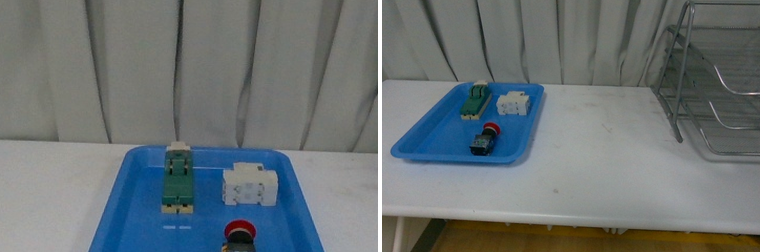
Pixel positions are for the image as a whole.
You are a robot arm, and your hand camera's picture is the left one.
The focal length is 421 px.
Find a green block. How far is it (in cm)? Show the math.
Location: (180, 184)
Opposite edges: (163, 178), (193, 178)
Span in pixels = 193 − 163 = 30 px
True span ≈ 4.3 cm
Distance from the camera = focal length × true span ÷ span in pixels = 421 × 4.3 ÷ 30 = 60.3 cm
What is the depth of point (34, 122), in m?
0.729
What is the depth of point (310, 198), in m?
0.621
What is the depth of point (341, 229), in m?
0.554
